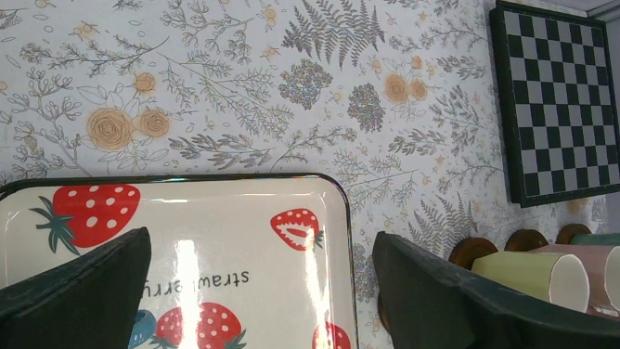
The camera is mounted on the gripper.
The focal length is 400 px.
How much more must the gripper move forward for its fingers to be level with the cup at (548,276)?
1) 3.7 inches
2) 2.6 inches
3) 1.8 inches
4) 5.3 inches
4

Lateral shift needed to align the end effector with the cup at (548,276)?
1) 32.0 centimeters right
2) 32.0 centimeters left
1

